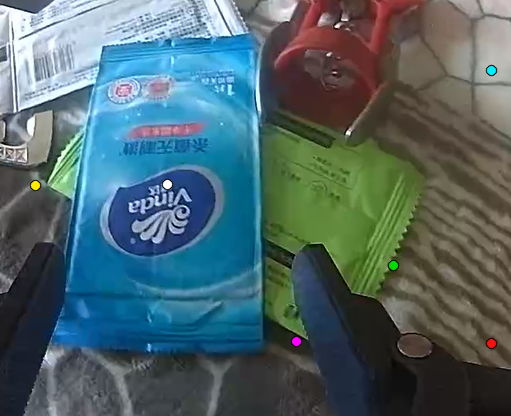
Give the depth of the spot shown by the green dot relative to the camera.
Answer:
5.9 inches.
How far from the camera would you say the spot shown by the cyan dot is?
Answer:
7.2 inches.
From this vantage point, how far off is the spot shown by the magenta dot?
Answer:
5.5 inches.
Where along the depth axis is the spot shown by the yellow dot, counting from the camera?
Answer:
6.6 inches.
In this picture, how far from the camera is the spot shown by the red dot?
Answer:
5.4 inches.
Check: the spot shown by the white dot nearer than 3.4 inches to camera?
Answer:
No.
